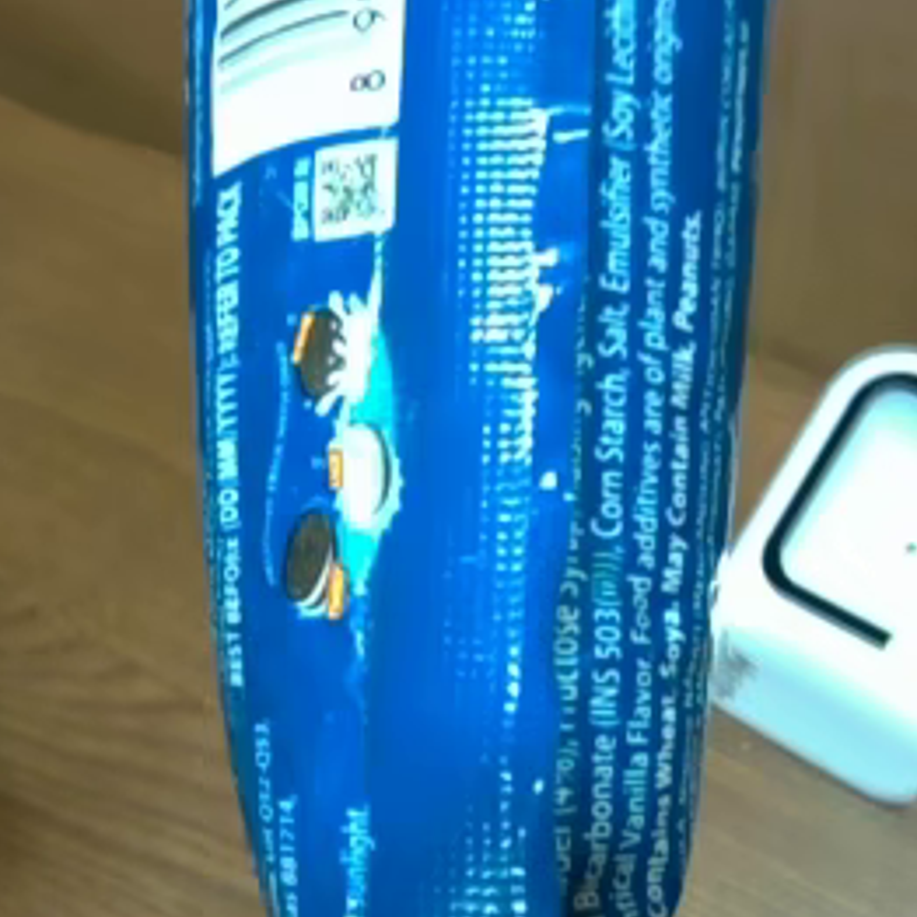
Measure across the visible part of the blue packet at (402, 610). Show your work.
True size ≈ 3.3 cm
Edge pixels: (212, 603), (708, 622)
Size in the image = √((708 - 212)² + (622 - 603)²) = 496 px
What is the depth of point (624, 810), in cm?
7.3
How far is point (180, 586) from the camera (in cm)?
49.8
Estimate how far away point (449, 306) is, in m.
0.064
